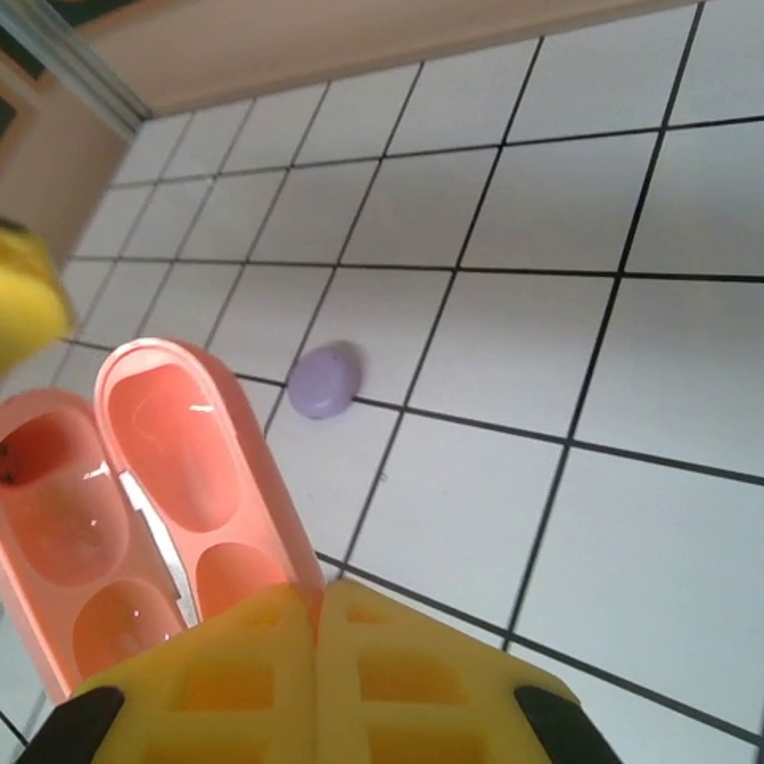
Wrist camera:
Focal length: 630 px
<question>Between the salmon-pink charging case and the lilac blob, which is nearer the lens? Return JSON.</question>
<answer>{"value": "salmon-pink charging case"}</answer>
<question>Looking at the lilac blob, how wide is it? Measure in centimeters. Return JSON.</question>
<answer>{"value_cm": 4.9}</answer>
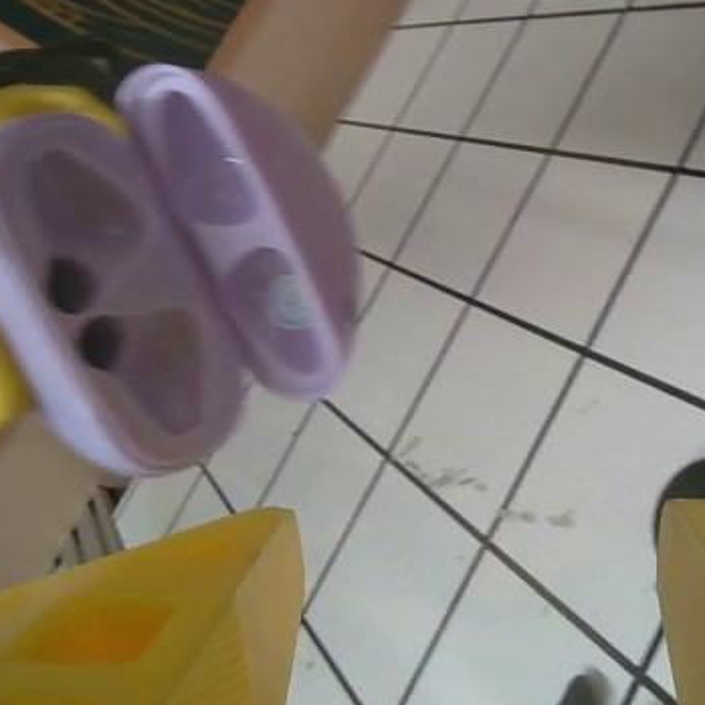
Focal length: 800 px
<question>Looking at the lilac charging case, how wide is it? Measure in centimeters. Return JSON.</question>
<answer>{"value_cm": 4.4}</answer>
